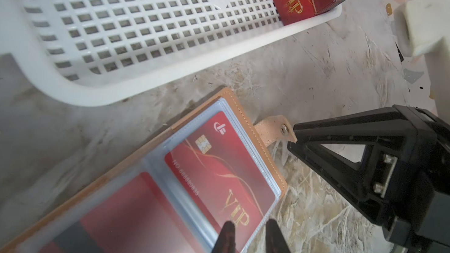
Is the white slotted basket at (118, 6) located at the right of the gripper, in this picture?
No
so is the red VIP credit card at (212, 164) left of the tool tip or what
Yes
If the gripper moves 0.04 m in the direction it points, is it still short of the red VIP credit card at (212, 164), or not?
Yes
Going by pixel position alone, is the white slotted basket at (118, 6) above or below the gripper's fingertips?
Above
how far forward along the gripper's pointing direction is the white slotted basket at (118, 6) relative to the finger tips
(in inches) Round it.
Approx. 3 in
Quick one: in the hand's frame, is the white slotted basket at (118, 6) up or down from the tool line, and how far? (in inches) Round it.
3 in up
